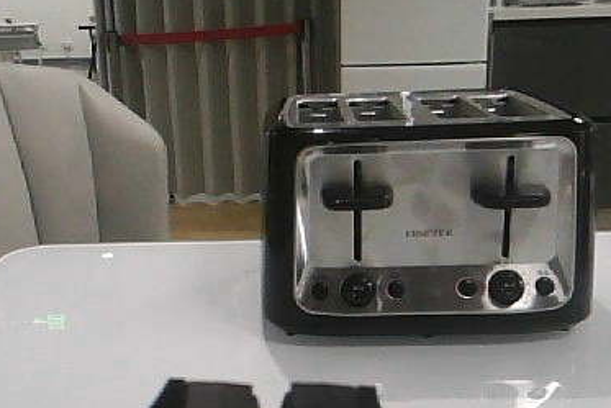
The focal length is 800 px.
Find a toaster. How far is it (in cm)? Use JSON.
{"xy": [428, 210], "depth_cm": 61.7}
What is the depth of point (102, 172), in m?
1.641
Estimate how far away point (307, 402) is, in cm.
10.7
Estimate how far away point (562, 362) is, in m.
0.599
